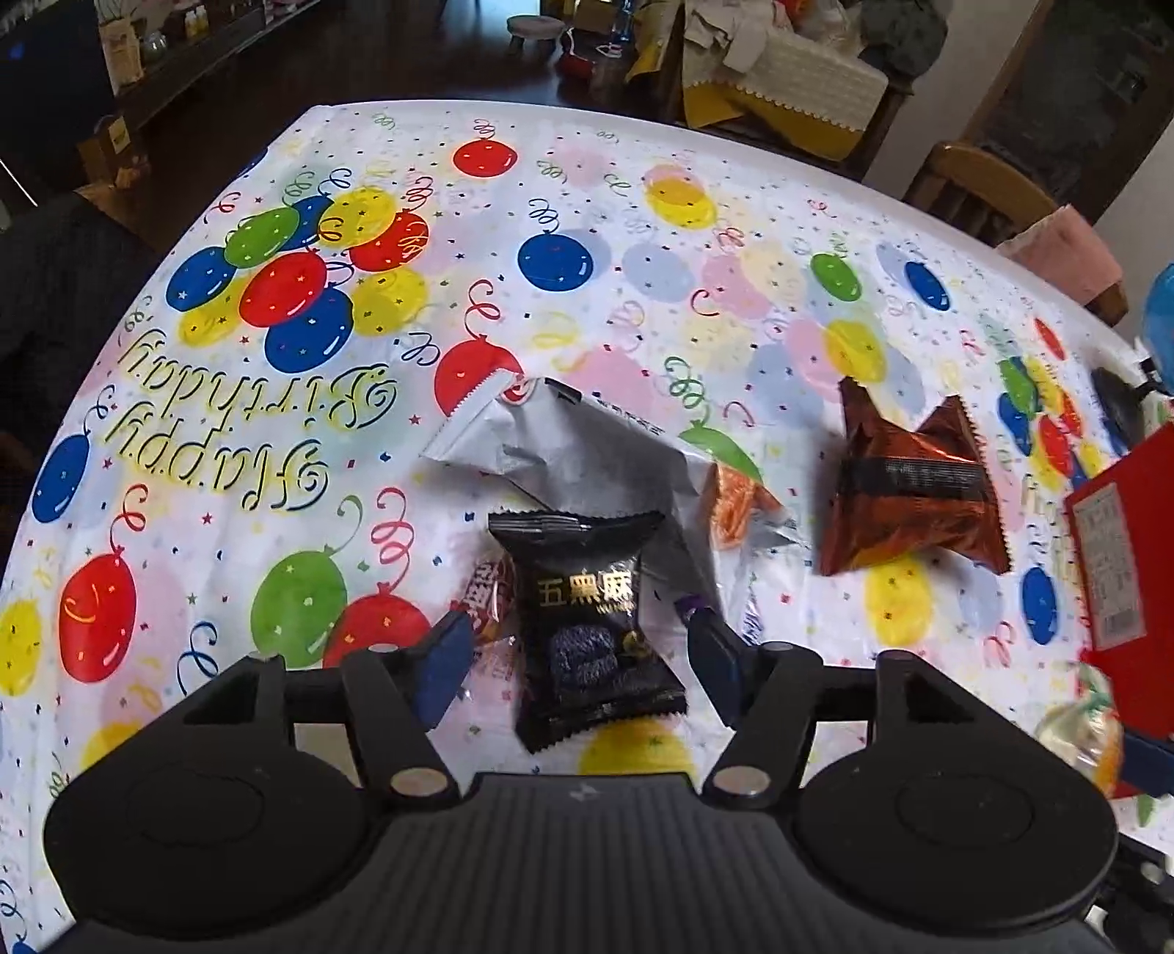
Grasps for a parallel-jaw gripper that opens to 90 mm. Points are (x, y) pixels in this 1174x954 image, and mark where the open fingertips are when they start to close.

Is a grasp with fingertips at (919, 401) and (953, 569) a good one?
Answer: Yes

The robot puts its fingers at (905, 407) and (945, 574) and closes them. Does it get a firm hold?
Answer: Yes

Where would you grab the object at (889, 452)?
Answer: [[905, 411], [931, 564]]

